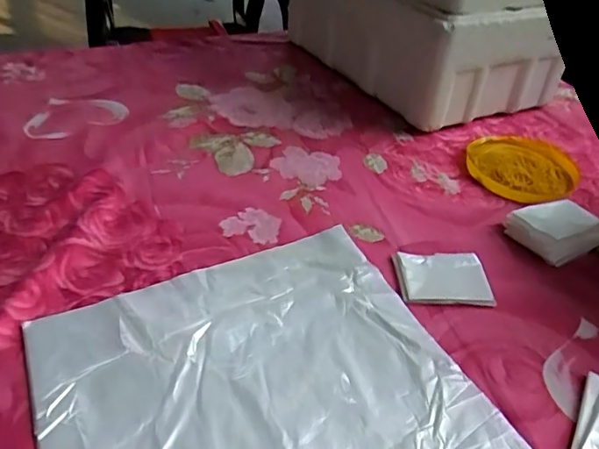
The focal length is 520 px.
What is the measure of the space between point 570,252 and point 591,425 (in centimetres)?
19.3

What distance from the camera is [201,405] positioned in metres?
0.38

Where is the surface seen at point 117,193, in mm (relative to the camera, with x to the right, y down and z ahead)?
(-199, -34, 572)

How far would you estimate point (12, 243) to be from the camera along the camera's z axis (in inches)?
19.80

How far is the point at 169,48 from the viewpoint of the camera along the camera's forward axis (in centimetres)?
86.8

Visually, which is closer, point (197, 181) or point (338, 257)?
point (338, 257)

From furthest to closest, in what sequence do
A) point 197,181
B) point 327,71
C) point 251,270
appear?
point 327,71
point 197,181
point 251,270

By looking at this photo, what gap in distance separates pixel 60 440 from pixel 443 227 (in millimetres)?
402

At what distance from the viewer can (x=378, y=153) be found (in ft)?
2.14

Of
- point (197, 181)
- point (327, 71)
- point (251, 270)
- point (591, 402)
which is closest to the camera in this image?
point (591, 402)

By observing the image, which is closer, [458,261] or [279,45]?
[458,261]

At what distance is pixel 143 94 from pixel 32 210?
0.829 feet

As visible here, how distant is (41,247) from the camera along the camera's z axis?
50.0cm

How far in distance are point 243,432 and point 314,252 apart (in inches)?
7.52

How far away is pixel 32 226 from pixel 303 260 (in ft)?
0.90

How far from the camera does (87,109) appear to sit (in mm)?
724

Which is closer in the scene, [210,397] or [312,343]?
[210,397]

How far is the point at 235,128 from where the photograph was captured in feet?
2.23

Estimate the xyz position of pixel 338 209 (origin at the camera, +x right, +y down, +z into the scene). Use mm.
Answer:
(43, -17, 569)

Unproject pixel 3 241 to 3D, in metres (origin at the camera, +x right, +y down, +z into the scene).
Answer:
(-0.289, 0.017, 0.508)

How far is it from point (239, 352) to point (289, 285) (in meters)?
0.09

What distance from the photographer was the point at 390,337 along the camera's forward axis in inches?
17.22

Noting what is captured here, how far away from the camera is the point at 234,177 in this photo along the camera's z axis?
1.996 ft
